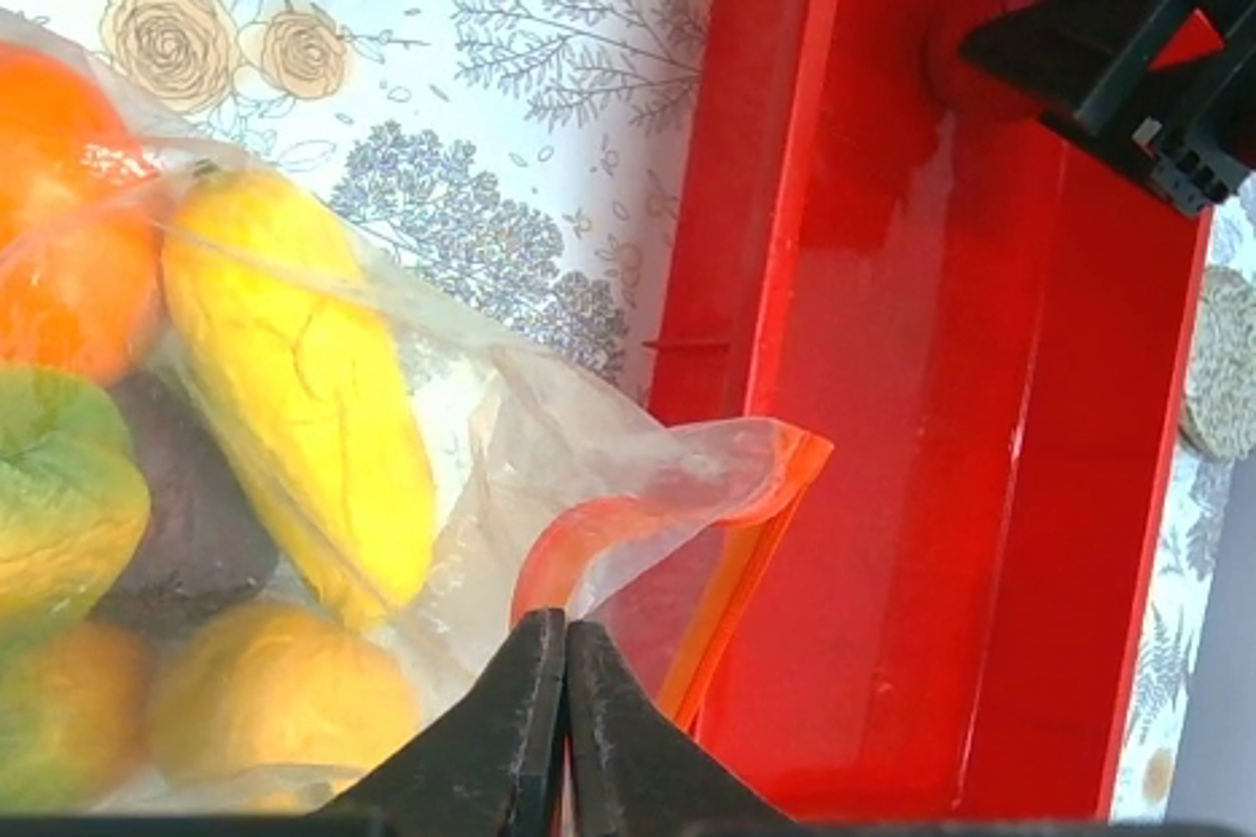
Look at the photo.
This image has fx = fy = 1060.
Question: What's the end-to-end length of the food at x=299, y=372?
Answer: 118 mm

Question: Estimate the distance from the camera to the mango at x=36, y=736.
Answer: 248 mm

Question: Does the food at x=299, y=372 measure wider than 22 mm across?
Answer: yep

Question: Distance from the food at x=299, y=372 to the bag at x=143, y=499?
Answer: 48 mm

